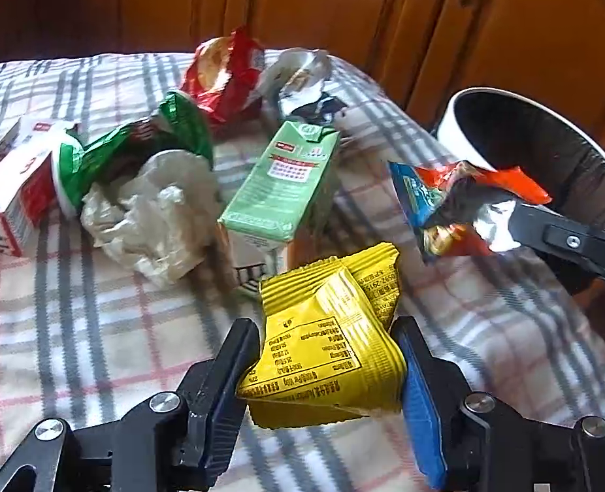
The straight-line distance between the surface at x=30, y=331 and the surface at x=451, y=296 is 0.211 meters.
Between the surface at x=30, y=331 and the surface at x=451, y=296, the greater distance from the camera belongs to the surface at x=451, y=296.
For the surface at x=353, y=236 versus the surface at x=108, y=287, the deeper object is the surface at x=353, y=236.
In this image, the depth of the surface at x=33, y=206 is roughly 0.181 meters.
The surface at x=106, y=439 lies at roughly 0.071 meters from the camera.
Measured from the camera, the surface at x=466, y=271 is 0.215 meters away.
